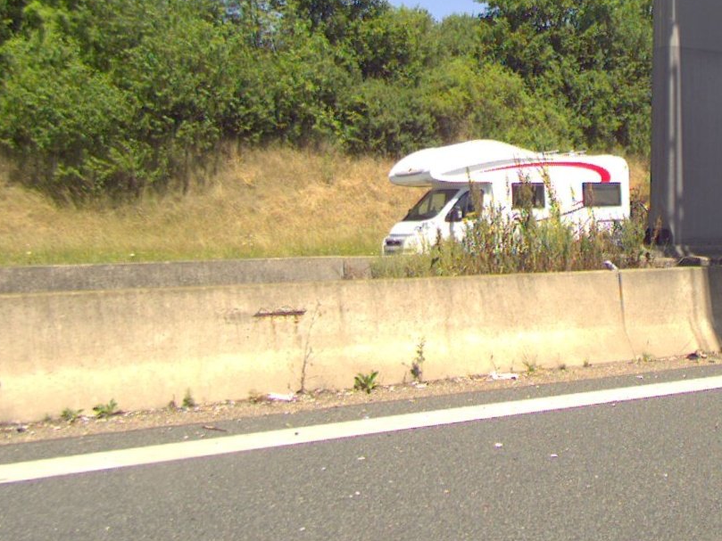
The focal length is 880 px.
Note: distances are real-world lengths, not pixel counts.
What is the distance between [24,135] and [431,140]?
15.8 m

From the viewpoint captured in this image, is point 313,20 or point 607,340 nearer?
point 607,340

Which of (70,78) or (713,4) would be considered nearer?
(713,4)

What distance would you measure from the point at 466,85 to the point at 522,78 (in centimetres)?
351

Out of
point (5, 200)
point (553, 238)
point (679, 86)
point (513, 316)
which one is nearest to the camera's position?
point (513, 316)

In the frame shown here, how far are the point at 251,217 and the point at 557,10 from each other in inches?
840

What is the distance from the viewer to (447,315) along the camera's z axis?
6.97m

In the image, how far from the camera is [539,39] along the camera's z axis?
137ft

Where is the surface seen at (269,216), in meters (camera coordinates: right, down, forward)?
(-2.99, -1.80, 30.27)

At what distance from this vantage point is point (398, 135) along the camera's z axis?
36.8m

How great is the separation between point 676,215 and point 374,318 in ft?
12.8

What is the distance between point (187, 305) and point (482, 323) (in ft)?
7.66

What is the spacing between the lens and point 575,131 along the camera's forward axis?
136 ft

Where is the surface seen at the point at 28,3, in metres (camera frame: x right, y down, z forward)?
(-11.32, -8.87, 31.17)

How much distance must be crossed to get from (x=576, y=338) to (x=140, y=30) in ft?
102

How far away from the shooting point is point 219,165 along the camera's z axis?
32376 millimetres

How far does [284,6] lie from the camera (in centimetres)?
3454

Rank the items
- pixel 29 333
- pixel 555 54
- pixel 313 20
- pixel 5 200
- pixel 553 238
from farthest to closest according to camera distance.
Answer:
pixel 555 54, pixel 313 20, pixel 5 200, pixel 553 238, pixel 29 333

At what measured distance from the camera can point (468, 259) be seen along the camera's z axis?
8495 mm

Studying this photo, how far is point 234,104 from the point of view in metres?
34.1

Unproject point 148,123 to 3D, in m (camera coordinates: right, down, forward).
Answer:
(-7.70, -5.23, 33.23)

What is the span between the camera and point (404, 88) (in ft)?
121
